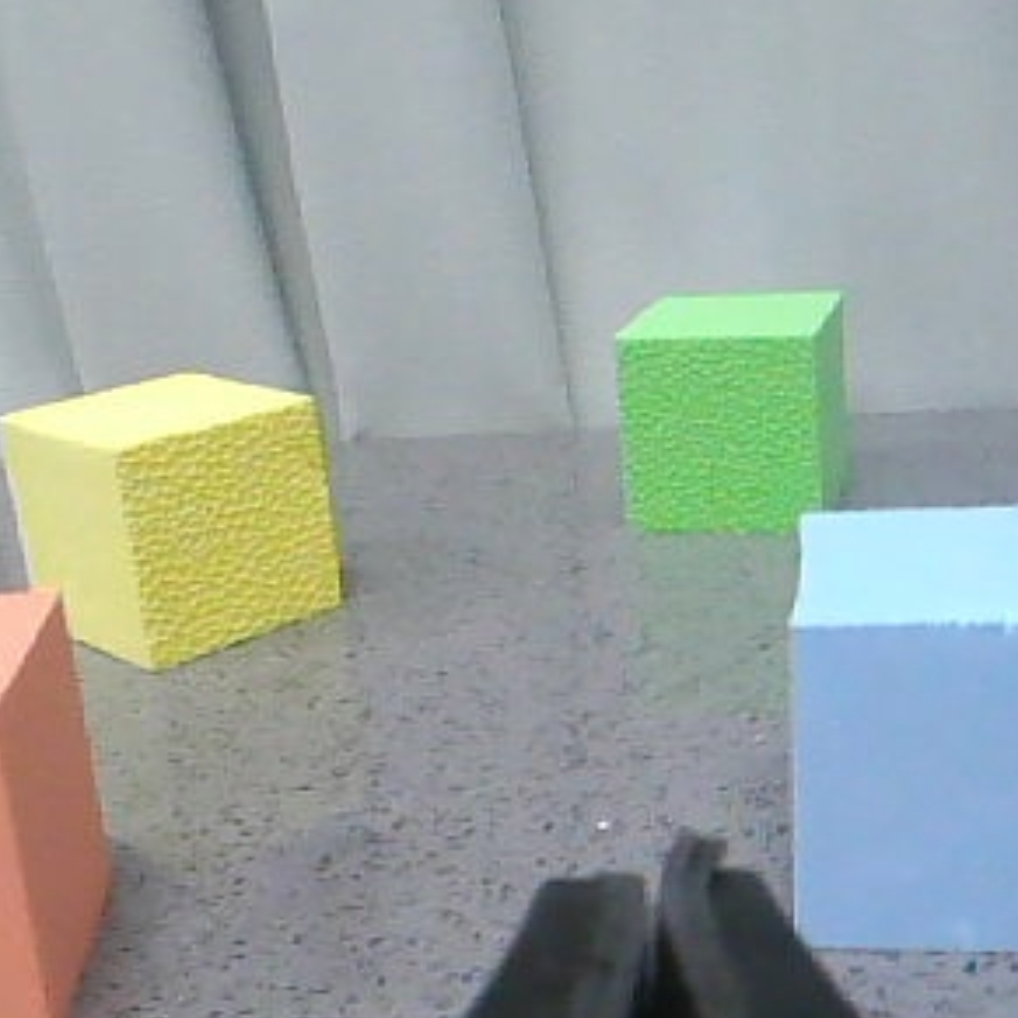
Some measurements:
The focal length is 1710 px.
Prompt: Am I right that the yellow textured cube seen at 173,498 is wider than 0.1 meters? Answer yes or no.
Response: No

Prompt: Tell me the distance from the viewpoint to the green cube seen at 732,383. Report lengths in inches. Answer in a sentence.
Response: Measured from the camera, the green cube seen at 732,383 is 19.7 inches away.

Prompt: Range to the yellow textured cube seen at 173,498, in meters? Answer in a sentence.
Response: The yellow textured cube seen at 173,498 is at a depth of 0.437 meters.

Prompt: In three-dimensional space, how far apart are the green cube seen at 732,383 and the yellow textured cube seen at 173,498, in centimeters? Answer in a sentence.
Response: Measured in 3D, the distance from the green cube seen at 732,383 to the yellow textured cube seen at 173,498 is 16.4 centimeters.

